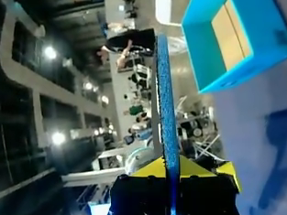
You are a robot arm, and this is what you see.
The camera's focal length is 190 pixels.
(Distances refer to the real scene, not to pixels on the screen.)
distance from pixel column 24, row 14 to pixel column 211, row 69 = 23 feet
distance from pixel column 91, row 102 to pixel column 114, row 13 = 12 feet
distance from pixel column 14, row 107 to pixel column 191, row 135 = 17 feet
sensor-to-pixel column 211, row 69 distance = 2 feet
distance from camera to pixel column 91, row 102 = 25 feet
